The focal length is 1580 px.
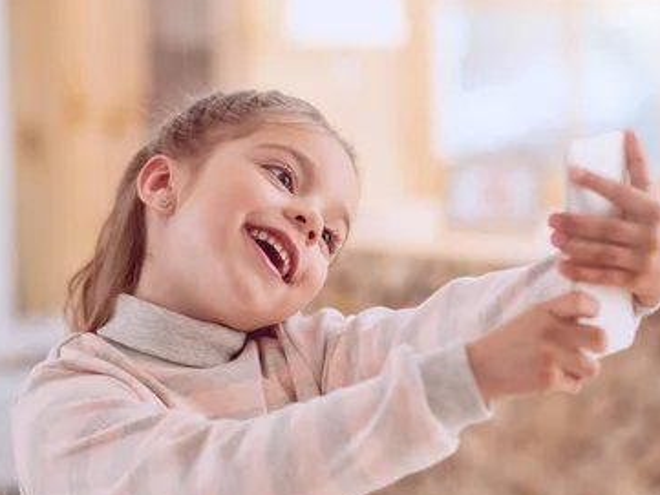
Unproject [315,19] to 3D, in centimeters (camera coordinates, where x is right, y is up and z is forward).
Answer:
(-3, 49, 343)

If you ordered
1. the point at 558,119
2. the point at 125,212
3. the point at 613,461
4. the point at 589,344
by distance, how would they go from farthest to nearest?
1. the point at 558,119
2. the point at 613,461
3. the point at 125,212
4. the point at 589,344

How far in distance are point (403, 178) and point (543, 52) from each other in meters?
0.49

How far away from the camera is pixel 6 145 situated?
13.2 ft

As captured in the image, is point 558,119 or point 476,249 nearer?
point 476,249

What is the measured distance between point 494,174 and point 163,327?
2.29m

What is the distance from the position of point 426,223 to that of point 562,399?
28.0 inches

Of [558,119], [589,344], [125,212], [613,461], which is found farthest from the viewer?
[558,119]

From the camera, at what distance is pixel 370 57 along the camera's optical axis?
3.76 m

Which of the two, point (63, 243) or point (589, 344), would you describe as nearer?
point (589, 344)

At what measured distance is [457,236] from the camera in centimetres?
315

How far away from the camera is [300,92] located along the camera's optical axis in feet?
12.2

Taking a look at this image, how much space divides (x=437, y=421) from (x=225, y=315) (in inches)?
8.2

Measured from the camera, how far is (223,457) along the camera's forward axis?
77 cm

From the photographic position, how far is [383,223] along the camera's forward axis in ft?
11.0

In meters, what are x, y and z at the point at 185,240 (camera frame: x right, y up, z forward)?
(-0.08, 0.00, 0.90)

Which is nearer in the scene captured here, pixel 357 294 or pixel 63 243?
pixel 357 294

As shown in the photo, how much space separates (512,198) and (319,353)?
220 cm

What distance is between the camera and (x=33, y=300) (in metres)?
4.07

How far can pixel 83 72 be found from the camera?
3894 millimetres

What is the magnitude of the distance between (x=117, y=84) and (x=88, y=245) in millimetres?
430

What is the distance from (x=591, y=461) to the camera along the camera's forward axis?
2739 millimetres

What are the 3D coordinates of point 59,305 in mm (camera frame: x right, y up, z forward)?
(-701, -152, 4088)
